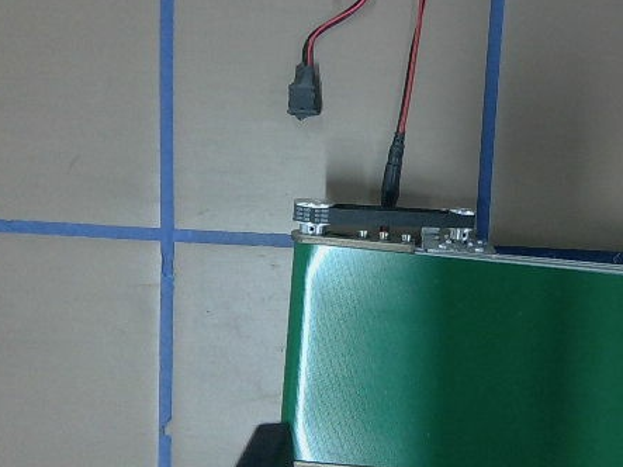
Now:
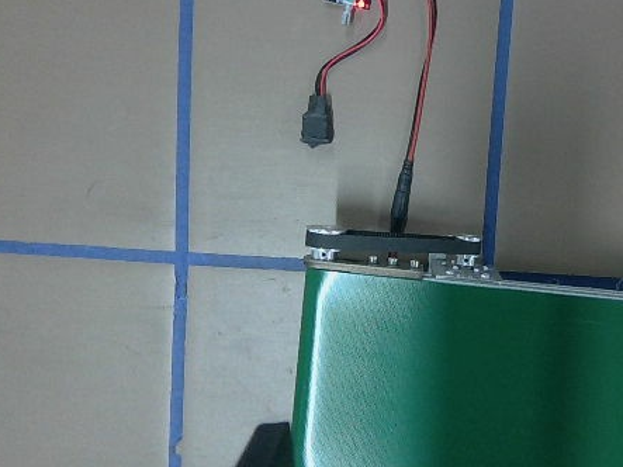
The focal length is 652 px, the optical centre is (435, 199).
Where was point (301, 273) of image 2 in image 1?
[290, 249]
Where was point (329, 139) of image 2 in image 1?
[318, 111]
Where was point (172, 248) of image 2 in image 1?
[157, 224]
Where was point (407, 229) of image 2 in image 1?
[398, 203]
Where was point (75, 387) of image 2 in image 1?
[61, 368]
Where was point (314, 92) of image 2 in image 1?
[301, 61]
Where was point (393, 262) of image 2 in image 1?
[384, 236]
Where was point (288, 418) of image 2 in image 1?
[280, 397]
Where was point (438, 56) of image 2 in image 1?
[429, 24]
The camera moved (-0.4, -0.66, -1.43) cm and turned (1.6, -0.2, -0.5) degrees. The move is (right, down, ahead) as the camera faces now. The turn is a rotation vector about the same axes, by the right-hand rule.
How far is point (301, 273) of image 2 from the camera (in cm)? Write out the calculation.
Match in image 1: (290, 249)
Lens distortion: small
Without the rotation = (290, 249) rotated by (-1.6, 0.2, 0.5) degrees = (292, 266)
Parallax in x = 292 − 301 = -9 px, too small to triangulate
Depth ≈ 51.4 cm
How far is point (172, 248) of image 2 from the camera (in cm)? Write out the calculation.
Match in image 1: (157, 224)
Lens distortion: small
Without the rotation = (157, 224) rotated by (-1.6, 0.2, 0.5) degrees = (159, 240)
Parallax in x = 159 − 172 = -13 px
Pixels from centre = 159 − 435 = -276 px
Depth = (focal length × move right − pixels from centre × move ahead) / parallax = (652 × (-0.4) − (-276) × (-1.43)) / (-13) = (-260.8 − 394.68) / (-13) = -655.48 / (-13) = 50.4 cm
